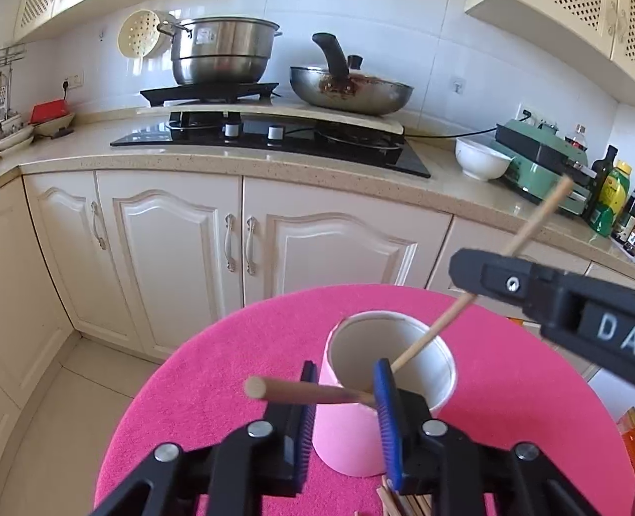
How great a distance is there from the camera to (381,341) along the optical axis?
200 millimetres

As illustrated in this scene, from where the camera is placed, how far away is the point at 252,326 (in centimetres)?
31.7

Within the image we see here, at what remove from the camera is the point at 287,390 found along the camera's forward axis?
0.237 ft

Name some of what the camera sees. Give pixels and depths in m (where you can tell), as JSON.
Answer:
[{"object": "frying pan", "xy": [351, 90], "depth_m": 0.596}, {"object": "white bowl", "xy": [481, 158], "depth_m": 0.632}, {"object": "steel pot", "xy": [221, 52], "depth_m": 0.610}, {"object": "round pink table", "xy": [221, 408], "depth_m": 0.231}, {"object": "black hob", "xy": [270, 138], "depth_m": 0.620}, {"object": "wooden chopstick", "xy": [311, 392]}]

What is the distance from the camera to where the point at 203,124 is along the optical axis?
71.2 centimetres

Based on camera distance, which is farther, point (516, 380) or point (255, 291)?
point (255, 291)

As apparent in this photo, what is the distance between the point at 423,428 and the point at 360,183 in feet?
1.636

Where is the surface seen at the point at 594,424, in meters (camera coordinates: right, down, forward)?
(0.336, 0.193, 0.219)

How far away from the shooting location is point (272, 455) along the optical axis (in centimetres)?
6.7

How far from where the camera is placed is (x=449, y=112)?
93.0 cm

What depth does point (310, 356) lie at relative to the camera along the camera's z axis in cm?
29.1

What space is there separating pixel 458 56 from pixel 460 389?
1047 mm

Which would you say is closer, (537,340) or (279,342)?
(279,342)

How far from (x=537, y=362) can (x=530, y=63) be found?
3.513 feet

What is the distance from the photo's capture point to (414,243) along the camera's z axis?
58.8cm

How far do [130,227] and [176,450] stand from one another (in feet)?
2.467

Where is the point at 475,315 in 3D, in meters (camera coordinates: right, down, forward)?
(0.213, 0.074, 0.375)

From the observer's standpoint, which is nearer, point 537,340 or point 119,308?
point 537,340
